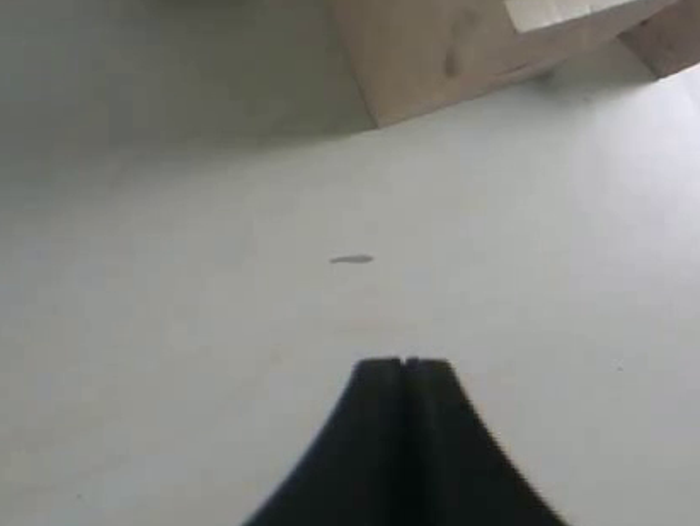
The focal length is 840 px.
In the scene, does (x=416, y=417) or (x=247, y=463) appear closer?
(x=416, y=417)

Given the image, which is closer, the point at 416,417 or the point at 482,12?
the point at 416,417

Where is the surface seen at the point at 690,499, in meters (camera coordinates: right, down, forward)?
(0.118, 0.082, 0.293)

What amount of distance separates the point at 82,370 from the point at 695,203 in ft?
0.747

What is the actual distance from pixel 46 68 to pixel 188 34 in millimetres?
40

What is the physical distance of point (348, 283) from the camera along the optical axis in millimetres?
254

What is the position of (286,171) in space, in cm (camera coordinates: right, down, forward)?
(-1.9, -2.8, 25.1)

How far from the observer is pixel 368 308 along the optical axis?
0.837ft

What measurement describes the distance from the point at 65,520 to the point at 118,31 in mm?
129

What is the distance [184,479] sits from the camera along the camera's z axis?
228 mm

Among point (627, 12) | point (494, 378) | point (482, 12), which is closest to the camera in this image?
point (482, 12)

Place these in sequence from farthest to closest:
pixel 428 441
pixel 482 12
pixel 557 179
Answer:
pixel 557 179 → pixel 482 12 → pixel 428 441

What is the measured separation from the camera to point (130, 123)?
0.234m

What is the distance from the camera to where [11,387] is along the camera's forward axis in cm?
21.4

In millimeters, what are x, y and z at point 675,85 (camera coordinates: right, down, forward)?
(129, -70, 322)

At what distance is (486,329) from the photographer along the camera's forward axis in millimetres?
271

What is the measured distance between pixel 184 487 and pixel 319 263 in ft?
0.233

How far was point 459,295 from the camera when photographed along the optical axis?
26.9 centimetres

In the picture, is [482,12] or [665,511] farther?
[665,511]

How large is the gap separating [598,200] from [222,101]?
140 mm

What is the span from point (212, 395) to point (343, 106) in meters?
0.096

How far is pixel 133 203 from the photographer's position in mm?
232

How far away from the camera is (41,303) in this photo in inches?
8.64
